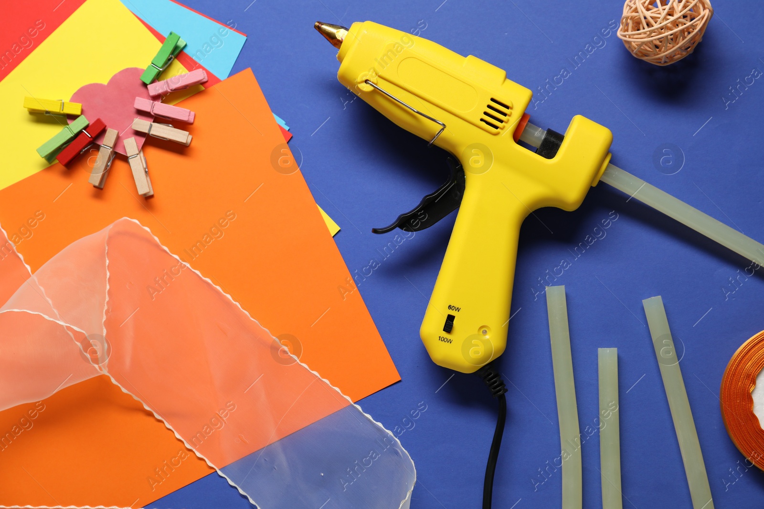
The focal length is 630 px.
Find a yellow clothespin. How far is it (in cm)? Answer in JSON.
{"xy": [52, 106], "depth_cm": 36.4}
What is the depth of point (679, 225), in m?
0.369
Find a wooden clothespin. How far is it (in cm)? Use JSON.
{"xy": [164, 110], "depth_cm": 36.6}
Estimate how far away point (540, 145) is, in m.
0.339
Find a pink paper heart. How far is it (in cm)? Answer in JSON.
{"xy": [115, 105], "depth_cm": 37.1}
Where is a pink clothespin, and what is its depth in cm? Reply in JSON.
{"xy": [177, 82], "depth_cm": 36.7}
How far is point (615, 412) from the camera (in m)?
0.365
